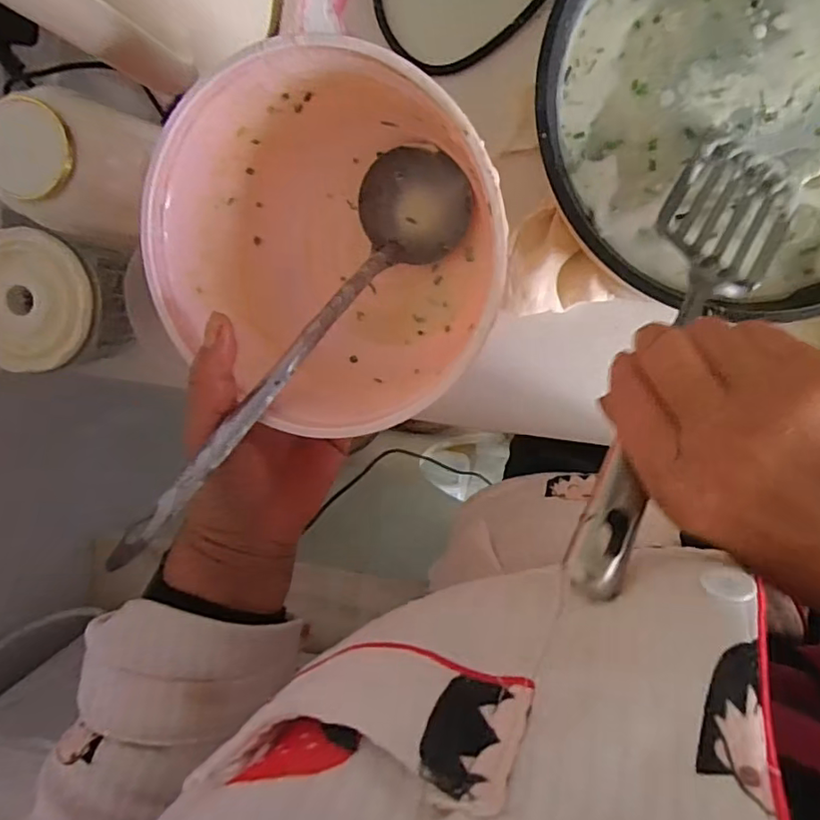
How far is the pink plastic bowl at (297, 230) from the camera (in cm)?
30.3
